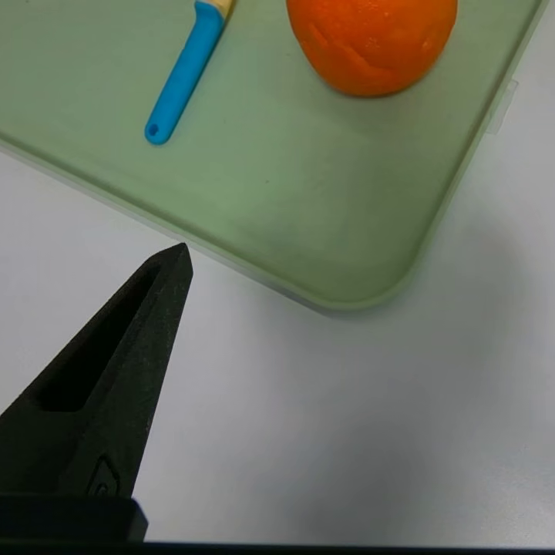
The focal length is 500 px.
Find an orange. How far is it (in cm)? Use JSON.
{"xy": [372, 41], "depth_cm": 19.6}
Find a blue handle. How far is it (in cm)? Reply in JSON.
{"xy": [207, 28], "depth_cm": 26.3}
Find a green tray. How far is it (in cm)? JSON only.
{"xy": [300, 176], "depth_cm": 24.9}
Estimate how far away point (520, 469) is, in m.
0.206
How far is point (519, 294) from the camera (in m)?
0.221
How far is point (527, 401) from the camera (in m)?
0.211
